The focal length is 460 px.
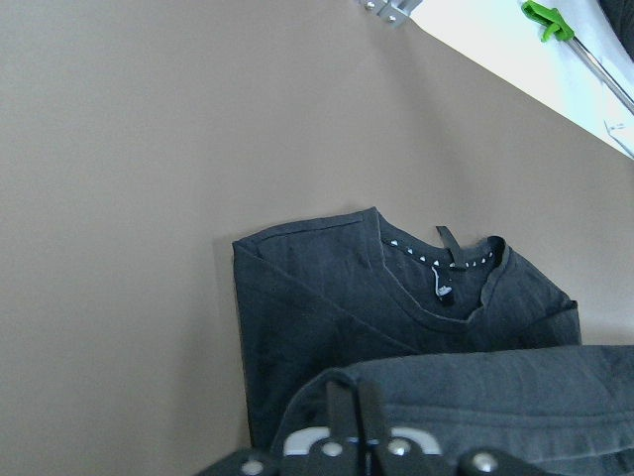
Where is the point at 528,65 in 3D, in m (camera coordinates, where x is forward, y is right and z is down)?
(0.854, 0.392, -0.324)

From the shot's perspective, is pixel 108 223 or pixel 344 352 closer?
pixel 108 223

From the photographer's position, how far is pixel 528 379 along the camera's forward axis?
27.4 cm

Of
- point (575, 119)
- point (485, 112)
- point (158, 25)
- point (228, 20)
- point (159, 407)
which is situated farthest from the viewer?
point (575, 119)

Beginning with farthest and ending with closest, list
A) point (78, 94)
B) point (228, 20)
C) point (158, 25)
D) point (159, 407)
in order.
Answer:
point (228, 20) > point (158, 25) > point (78, 94) > point (159, 407)

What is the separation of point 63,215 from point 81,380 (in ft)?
0.347

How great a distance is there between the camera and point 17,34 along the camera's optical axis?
32.3 centimetres

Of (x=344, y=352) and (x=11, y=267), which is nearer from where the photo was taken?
(x=11, y=267)

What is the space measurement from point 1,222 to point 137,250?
0.079 m

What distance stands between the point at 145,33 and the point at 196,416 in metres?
0.307

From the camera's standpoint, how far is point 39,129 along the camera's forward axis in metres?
0.308

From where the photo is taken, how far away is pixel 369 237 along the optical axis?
0.438m

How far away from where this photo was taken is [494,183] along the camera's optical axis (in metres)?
0.617

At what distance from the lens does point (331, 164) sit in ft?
1.490

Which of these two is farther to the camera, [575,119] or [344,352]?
[575,119]

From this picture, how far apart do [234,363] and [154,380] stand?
55 mm

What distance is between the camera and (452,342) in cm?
44.6

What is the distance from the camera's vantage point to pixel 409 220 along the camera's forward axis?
19.21 inches

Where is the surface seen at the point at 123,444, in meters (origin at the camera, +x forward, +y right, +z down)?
(0.264, -0.111, 0.117)

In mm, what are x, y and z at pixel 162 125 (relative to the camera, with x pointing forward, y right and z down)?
(363, -121, -90)

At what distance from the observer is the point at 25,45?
0.323m

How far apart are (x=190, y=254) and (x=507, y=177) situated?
48.4 centimetres

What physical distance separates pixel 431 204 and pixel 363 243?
0.430 ft
